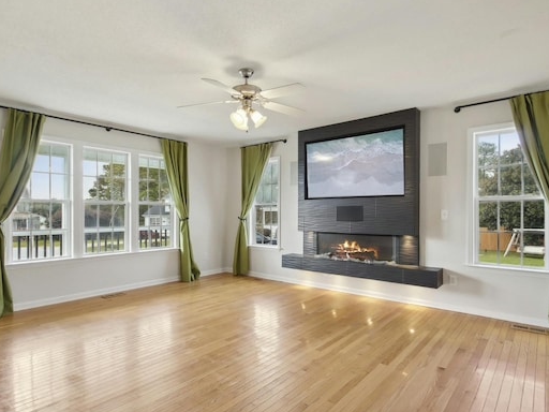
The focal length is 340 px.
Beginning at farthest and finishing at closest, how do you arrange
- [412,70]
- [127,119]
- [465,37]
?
[127,119], [412,70], [465,37]

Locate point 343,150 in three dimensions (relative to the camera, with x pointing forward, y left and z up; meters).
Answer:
(5.44, -1.09, 0.87)

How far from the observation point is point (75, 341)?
340cm

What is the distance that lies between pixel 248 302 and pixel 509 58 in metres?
4.12

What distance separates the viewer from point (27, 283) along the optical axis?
4561 millimetres

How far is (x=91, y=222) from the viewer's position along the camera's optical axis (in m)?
5.36

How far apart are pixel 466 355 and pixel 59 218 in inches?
215

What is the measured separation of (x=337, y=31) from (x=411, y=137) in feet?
8.28

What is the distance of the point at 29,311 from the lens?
14.5 ft

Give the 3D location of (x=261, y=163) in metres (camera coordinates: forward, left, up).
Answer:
(6.65, 0.26, 0.82)

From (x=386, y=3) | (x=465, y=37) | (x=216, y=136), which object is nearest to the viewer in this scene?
(x=386, y=3)

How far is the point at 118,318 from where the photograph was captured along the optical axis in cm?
417

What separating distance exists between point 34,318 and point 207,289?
2.40 meters

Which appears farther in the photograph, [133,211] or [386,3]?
[133,211]

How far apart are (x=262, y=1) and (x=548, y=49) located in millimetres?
2531

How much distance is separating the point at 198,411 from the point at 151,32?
277 cm

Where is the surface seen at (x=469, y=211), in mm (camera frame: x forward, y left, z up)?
(4442, -2516, -79)

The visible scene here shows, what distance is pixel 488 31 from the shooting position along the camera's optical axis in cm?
269

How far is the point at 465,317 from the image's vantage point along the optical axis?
4.24 meters

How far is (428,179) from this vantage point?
477cm

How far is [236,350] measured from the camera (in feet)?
10.5

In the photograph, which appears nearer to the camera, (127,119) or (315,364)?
(315,364)

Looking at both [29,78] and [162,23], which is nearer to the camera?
[162,23]
